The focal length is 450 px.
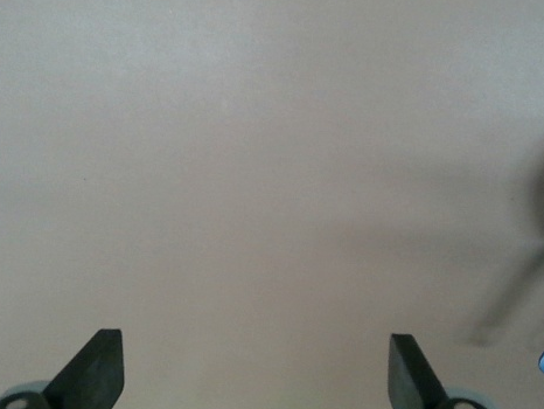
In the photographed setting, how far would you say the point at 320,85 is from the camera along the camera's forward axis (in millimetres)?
590

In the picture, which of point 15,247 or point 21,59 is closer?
point 21,59

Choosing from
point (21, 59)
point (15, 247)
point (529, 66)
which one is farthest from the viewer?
point (15, 247)

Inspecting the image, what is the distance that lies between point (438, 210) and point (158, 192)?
390 mm

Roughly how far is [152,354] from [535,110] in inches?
25.39

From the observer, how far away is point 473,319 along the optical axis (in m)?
0.65

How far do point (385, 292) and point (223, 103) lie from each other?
13.79 inches

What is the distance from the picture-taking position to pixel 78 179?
64.1 centimetres

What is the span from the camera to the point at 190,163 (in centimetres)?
62.6

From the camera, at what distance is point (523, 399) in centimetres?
67.3

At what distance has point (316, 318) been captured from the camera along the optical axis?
26.20 inches

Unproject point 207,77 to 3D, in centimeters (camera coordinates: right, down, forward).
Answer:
(-8.6, -16.8, 59.8)

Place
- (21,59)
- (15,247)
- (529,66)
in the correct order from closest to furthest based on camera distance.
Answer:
(529,66), (21,59), (15,247)

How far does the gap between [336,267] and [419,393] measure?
53.2cm

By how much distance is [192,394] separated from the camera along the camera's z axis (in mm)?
708

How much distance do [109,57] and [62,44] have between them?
0.07 meters

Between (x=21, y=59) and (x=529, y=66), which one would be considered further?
(x=21, y=59)

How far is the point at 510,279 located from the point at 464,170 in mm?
175

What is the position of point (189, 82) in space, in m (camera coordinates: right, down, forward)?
(-0.109, -0.163, 0.600)

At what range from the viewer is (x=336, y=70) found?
585 millimetres

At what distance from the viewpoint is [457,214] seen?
2.026 feet

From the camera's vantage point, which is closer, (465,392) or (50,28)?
(50,28)

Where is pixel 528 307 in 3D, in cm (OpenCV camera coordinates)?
(36.8, 14.8, 64.1)
